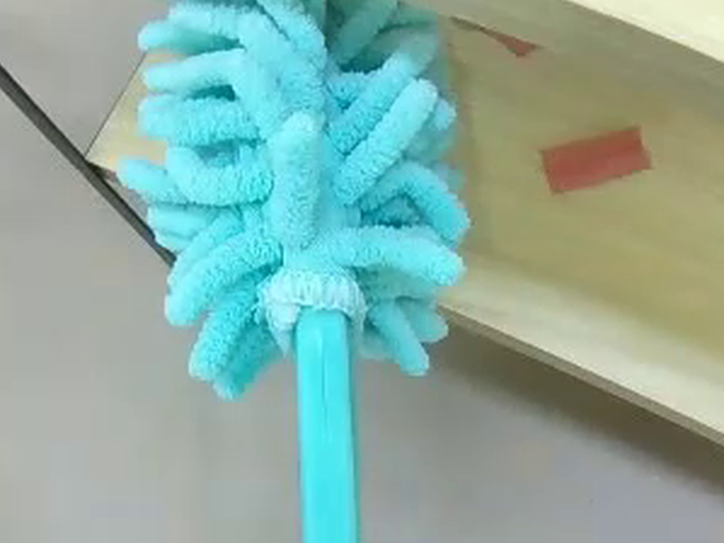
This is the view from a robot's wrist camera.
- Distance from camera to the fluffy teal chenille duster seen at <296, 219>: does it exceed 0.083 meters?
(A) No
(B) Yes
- (B)
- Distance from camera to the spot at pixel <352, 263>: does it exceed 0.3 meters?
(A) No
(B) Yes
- (A)
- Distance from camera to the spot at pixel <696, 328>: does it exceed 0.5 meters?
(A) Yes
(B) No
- (B)
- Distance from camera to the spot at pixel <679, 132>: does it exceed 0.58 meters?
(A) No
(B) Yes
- (A)
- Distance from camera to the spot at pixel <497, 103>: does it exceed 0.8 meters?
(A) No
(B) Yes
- (A)
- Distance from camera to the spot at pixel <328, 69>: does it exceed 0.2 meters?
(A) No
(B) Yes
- (A)
